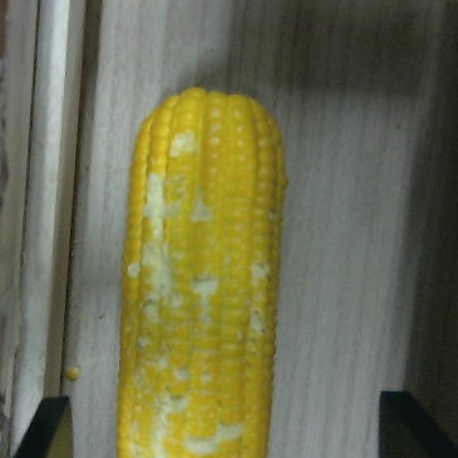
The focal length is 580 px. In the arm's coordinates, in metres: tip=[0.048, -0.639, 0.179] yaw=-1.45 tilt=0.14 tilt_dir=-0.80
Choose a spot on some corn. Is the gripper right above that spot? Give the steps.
Corn: pixel (207, 168)
Where the gripper would land: (214, 398)
Offset right in the picture ≈ -0.001 m
Offset up in the picture ≈ 0.069 m
Picture right, in the arm's axes = (cos(yaw), sin(yaw)) = (cos(-1.45), sin(-1.45)) = (0.121, -0.993)
Picture up, in the arm's axes = (-sin(yaw), cos(yaw)) = (0.993, 0.121)
Move = offset right × picture right + offset up × picture up = -0.001 × (0.121, -0.993) + 0.069 × (0.993, 0.121) = (0.068, 0.009) m
Goal = tip + move = (0.048, -0.639) + (0.068, 0.009) = (0.116, -0.630) m
Length of the move = √(0.068² + 0.009²) = 0.069 m
Lined up (within 0.02 m)? 0.069 ≥ 0.02, so no
